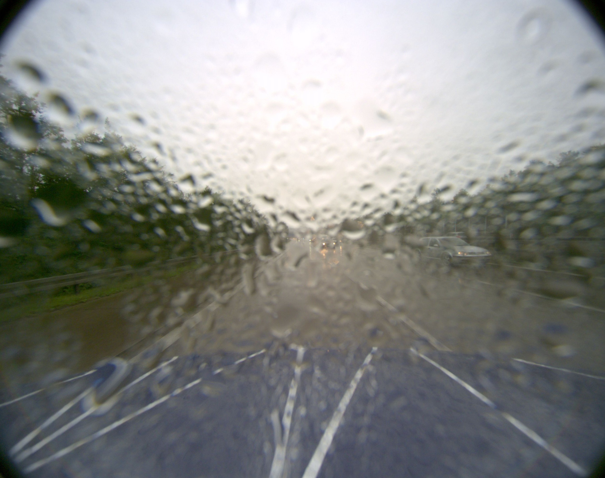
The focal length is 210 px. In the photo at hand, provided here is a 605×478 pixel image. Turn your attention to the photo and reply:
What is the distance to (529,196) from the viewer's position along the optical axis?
33.8m

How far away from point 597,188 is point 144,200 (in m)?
50.4

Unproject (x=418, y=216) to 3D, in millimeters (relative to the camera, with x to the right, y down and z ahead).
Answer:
(38170, -8432, 70401)

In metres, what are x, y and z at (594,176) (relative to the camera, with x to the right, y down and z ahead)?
(37.56, -8.44, 27.47)

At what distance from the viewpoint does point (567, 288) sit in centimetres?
839

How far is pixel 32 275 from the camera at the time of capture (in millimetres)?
8065

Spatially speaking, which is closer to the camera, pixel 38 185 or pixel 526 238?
pixel 38 185

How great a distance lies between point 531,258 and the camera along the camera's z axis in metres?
9.87

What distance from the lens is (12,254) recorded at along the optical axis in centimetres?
764

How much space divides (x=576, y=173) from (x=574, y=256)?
3870cm

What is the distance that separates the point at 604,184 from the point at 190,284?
156 ft

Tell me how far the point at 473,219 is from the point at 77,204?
190 feet

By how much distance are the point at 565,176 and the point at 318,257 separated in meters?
41.1

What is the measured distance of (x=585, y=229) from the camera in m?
26.7

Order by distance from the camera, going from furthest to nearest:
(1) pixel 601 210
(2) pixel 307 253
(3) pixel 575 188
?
(3) pixel 575 188, (1) pixel 601 210, (2) pixel 307 253

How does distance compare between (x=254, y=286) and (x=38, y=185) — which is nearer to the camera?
(x=254, y=286)

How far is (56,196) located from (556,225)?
50.1 metres

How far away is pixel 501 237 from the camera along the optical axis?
1485 inches

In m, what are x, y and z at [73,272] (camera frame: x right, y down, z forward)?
(-9.79, 1.32, 9.04)

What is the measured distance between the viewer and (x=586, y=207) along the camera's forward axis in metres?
27.0

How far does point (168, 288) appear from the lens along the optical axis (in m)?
7.78

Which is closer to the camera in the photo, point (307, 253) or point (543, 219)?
point (307, 253)

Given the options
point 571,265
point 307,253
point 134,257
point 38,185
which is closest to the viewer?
point 571,265
